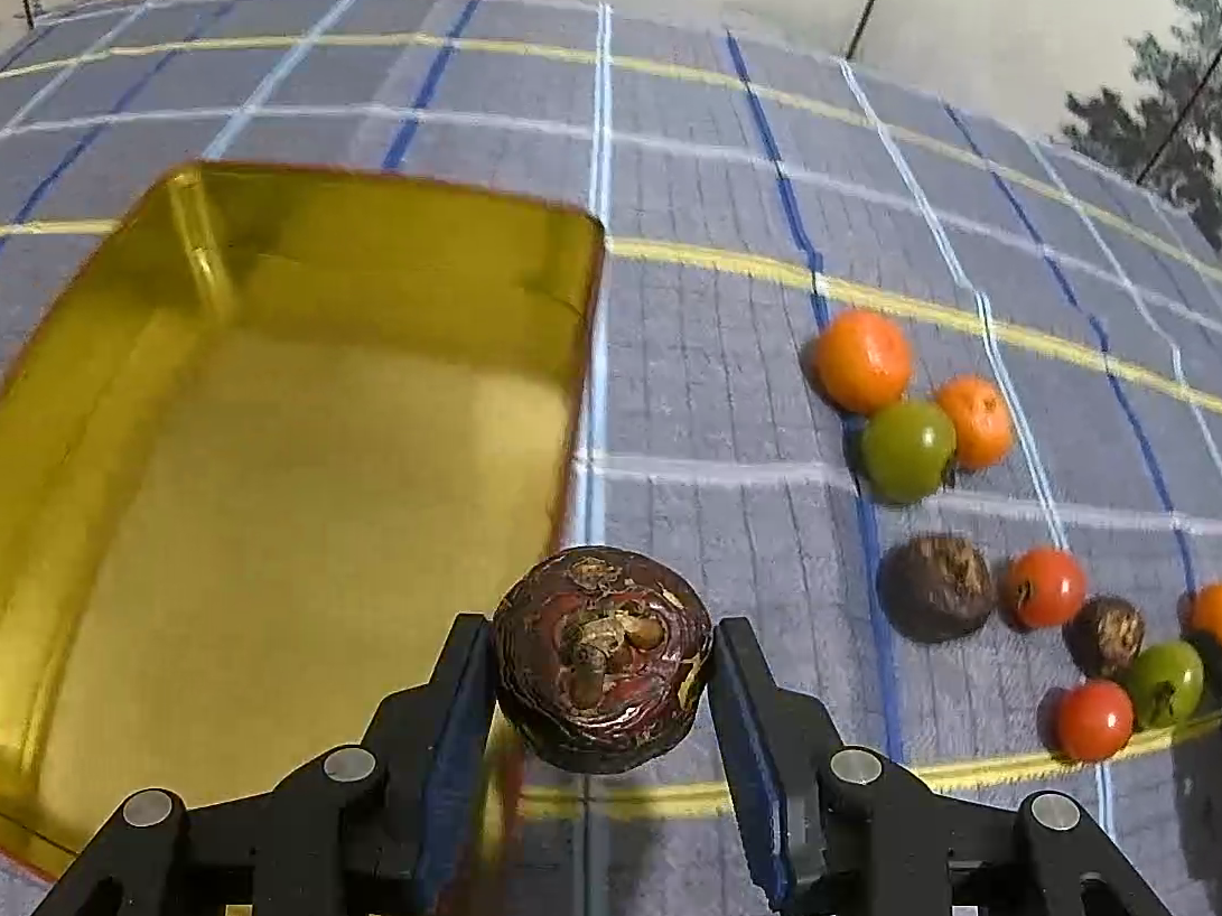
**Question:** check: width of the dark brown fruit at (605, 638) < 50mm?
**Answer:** yep

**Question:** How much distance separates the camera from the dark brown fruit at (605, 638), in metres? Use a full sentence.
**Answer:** The depth of the dark brown fruit at (605, 638) is 0.104m.

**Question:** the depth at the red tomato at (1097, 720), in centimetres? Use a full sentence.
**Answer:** From the viewpoint of this photo, the red tomato at (1097, 720) is 17.9cm away.

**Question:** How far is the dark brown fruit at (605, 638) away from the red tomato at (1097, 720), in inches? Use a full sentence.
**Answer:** The dark brown fruit at (605, 638) and the red tomato at (1097, 720) sit about 7.8in from each other.

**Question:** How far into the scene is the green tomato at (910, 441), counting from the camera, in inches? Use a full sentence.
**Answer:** The green tomato at (910, 441) has a depth from the camera of 8.8in.

